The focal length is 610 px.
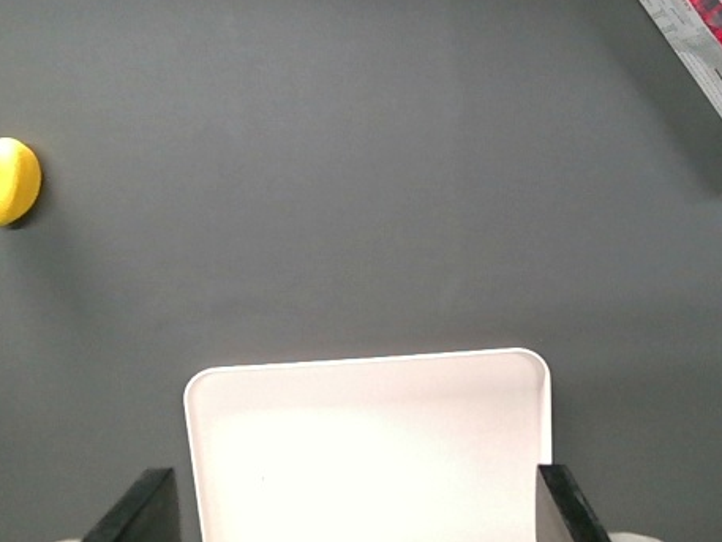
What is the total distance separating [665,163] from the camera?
59.1 cm

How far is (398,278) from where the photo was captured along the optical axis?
0.620 m

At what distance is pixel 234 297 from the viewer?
0.631 meters

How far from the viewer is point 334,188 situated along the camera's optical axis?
2.000ft

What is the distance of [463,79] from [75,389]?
1.664ft

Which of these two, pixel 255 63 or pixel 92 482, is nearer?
pixel 255 63

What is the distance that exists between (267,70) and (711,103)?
43.5 centimetres

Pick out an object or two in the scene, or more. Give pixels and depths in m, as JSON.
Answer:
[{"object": "tray", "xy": [364, 478], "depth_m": 0.650}]

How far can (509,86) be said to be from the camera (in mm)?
588

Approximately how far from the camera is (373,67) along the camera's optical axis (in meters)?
0.590

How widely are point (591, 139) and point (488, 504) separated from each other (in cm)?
39.5

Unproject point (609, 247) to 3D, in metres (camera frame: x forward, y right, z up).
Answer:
(0.606, 0.251, 0.024)

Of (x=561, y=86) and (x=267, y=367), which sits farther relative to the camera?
(x=267, y=367)

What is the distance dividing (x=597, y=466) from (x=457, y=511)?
0.158 meters

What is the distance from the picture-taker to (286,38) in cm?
59.0

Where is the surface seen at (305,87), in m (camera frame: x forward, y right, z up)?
(0.596, -0.053, 0.177)

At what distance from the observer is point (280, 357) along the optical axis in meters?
0.639
